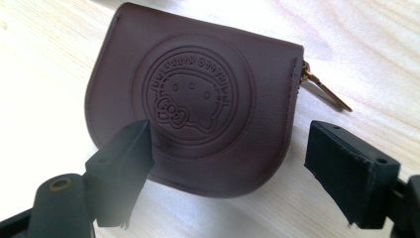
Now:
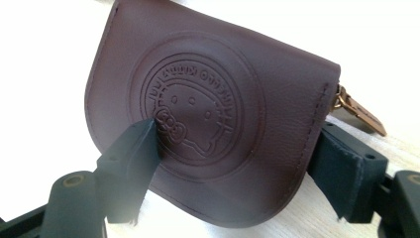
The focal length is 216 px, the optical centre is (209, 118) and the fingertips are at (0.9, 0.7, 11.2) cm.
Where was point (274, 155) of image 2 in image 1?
[265, 122]
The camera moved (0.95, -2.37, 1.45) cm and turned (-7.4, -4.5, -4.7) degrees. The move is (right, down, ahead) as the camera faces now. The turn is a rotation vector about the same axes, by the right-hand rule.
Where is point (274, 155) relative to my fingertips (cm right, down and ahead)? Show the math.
In image 1: (265, 122)
Lens distortion: small
Corrected for the turn = (265, 122) rotated by (7.4, 4.5, 4.7) degrees = (284, 99)
Parallax in y = 99 - 155 = -56 px
Pixels from centre = 99 - 118 = -19 px
Depth = (focal length * move down - pixels from centre * move ahead) / parallax = (216 * (-2.37) - (-19) * 1.45) / (-56) = (-511.92 - (-27.55)) / (-56) = -484.37 / (-56) = 8.6 cm
Right of the camera = (x - centre x) * depth / focal length = (274 - 209) * 8.6 / 216 = 2.6 cm
Down from the camera = (y - centre y) * depth / focal length = (155 - 118) * 8.6 / 216 = 1.5 cm
From the fingertips = (right, down, depth) - fingertips = (2.6, 1.5, 8.6) - (0.9, 0.7, 11.2) = (1.7, 0.8, -2.6) cm
Between the fingers? maybe
